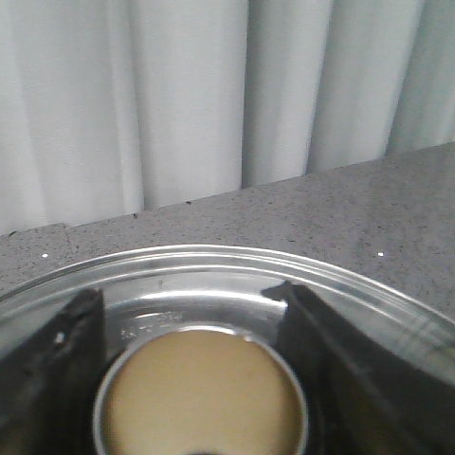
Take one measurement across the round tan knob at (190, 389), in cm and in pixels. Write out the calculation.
Physical size ~ 3.8 cm
Endpoints: (99, 389), (300, 389)
Apparent size = 300 - 99 = 201 px
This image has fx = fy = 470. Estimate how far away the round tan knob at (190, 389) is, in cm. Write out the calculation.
Distance from the camera = focal length * physical size / apparent size = 470 * 3.8 / 201 = 8.9 cm
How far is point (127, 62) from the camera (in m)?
0.429
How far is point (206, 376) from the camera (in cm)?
9.0
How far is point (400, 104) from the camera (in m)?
0.611
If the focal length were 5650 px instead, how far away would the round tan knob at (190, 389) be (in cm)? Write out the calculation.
Distance from the camera = focal length * physical size / apparent size = 5650 * 3.8 / 201 = 106.8 cm
